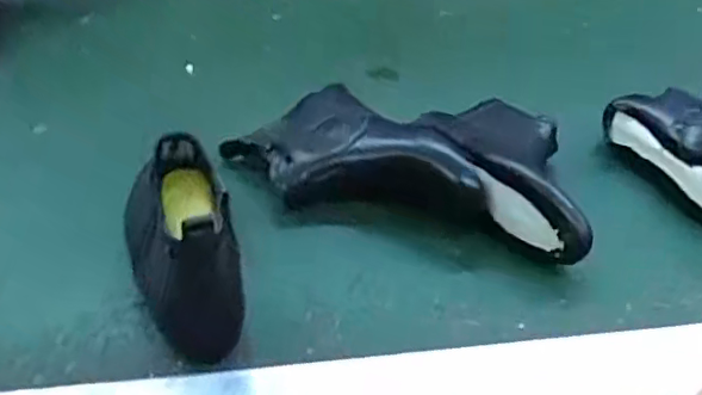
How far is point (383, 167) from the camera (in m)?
0.671
